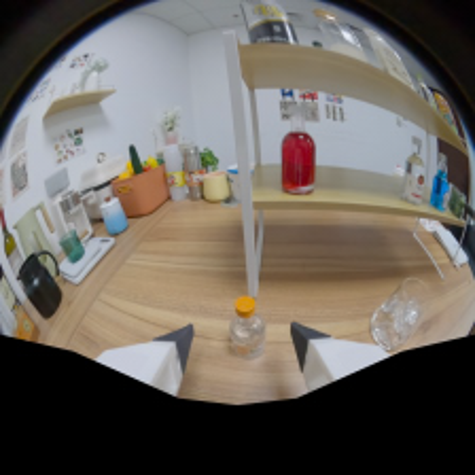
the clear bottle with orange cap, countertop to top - 99 mm
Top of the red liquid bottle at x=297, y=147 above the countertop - 243 mm
